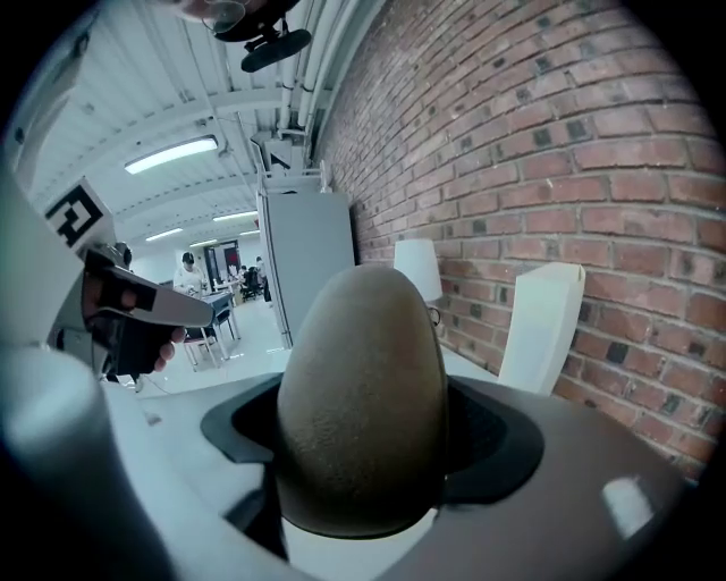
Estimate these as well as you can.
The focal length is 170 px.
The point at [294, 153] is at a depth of 188.9 centimeters.
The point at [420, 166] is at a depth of 52.9 centimeters.
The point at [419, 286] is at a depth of 47.0 centimeters.
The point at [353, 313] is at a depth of 8.5 centimeters.
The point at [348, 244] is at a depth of 109.5 centimeters.
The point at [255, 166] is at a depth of 239.6 centimeters.
